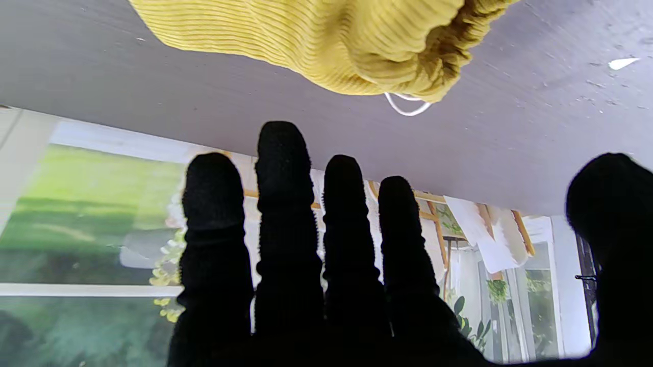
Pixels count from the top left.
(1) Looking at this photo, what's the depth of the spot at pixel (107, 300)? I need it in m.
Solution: 0.317 metres.
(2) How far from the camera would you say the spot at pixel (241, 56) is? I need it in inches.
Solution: About 8.7 inches from the camera.
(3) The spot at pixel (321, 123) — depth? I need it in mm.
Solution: About 322 millimetres.
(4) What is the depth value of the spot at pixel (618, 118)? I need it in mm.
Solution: Maybe 272 millimetres.
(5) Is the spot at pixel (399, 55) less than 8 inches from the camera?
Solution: yep
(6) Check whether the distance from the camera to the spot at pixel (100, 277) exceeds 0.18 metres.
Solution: yep
